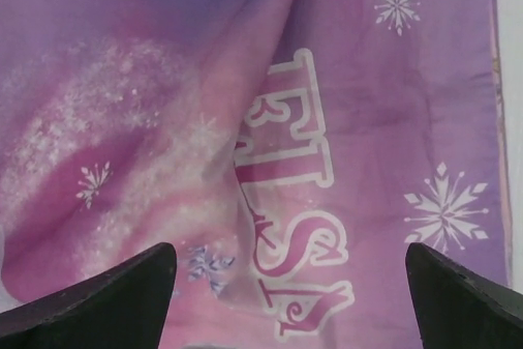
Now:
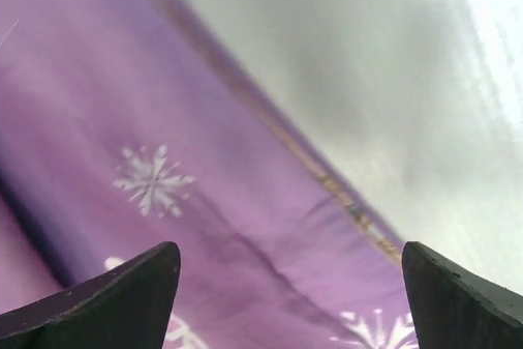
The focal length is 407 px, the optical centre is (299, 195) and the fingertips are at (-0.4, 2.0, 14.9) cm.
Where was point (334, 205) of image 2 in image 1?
[490, 78]
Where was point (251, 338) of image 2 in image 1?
[377, 153]
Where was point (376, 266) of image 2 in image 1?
[490, 132]
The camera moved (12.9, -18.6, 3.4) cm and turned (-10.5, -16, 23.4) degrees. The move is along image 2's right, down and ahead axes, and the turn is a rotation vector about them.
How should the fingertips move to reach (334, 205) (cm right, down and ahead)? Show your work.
In image 1: (490, 78)
Lens distortion: small
Without the rotation = (490, 78) rotated by (10.5, 16, -23.4) degrees = (576, -155)
Parallax in y = -155 − 205 = -360 px
Pixels from centre = -155 − 195 = -350 px
Depth = (focal length × move down − pixels from centre × move ahead) ÷ parallax = (407 × (-18.6) − (-350) × 3.4) ÷ (-360) = (-7570.2 − (-1190)) ÷ (-360) = -6380.2 ÷ (-360) = 17.7 cm
Right of the camera = (x − centre x) × depth ÷ focal length = (334 − 299) × 17.7 ÷ 407 = 1.5 cm
Down from the camera = (y − centre y) × depth ÷ focal length = (205 − 195) × 17.7 ÷ 407 = 0.4 cm
From the fingertips = (right, down, depth) − fingertips = (1.5, 0.4, 17.7) − (-0.4, 2.0, 14.9) = (1.9, -1.6, 2.8) cm
Between the fingers? no
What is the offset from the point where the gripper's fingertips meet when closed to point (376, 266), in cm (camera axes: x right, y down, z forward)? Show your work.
In image 1: (490, 132)
Lens distortion: small
Without the rotation = (490, 132) rotated by (10.5, 16, -23.4) degrees = (599, -86)
Parallax in y = -86 − 266 = -352 px
Pixels from centre = -86 − 195 = -281 px
Depth = (focal length × move down − pixels from centre × move ahead) ÷ parallax = (407 × (-18.6) − (-281) × 3.4) ÷ (-352) = (-7570.2 − (-955.4)) ÷ (-352) = -6614.8 ÷ (-352) = 18.8 cm
Right of the camera = (x − centre x) × depth ÷ focal length = (376 − 299) × 18.8 ÷ 407 = 3.6 cm
Down from the camera = (y − centre y) × depth ÷ focal length = (266 − 195) × 18.8 ÷ 407 = 3.3 cm
From the fingertips = (right, down, depth) − fingertips = (3.6, 3.3, 18.8) − (-0.4, 2.0, 14.9) = (4.0, 1.3, 3.9) cm
Between the fingers? no
